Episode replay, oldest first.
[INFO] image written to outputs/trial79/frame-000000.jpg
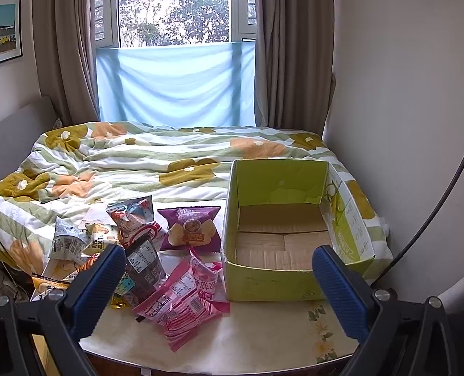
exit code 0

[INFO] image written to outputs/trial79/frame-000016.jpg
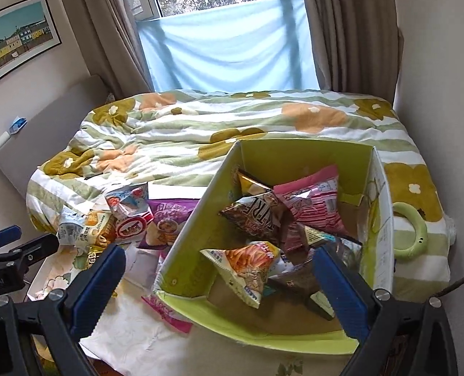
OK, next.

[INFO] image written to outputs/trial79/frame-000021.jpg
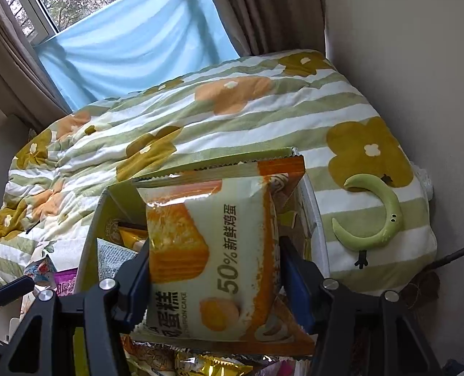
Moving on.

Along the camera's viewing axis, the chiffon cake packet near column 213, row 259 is 8.8 cm out.
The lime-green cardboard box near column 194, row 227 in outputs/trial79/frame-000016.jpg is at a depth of 28.4 cm.
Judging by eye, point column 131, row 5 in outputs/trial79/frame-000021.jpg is 81.9 cm from the camera.
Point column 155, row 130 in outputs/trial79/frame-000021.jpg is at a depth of 77.2 cm.
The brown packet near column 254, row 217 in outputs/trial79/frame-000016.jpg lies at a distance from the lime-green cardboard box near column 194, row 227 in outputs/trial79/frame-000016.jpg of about 9.8 cm.
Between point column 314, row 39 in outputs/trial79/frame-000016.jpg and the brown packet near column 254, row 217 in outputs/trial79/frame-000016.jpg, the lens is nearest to the brown packet near column 254, row 217 in outputs/trial79/frame-000016.jpg.
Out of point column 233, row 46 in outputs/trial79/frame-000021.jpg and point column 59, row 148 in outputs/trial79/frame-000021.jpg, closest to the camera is point column 59, row 148 in outputs/trial79/frame-000021.jpg.
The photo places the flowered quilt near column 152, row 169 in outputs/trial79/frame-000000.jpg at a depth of 100.1 cm.
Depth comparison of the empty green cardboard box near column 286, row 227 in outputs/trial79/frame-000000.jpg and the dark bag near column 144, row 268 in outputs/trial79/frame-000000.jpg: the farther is the empty green cardboard box.
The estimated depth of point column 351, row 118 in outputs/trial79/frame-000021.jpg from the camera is 57.3 cm.
